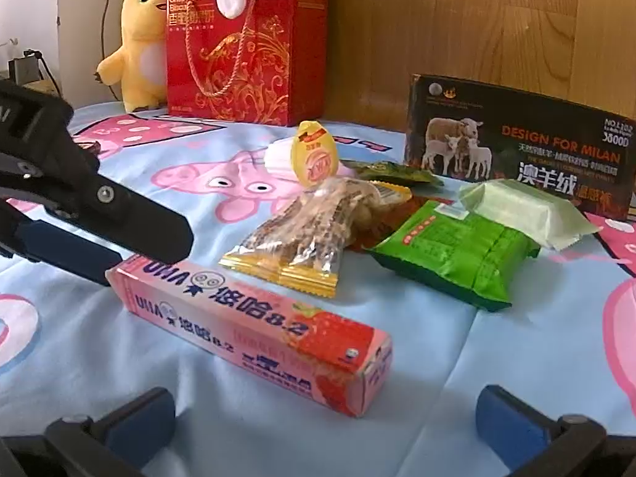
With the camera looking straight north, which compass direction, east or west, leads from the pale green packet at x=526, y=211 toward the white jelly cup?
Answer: west
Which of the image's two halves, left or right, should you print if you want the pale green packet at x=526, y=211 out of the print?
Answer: left
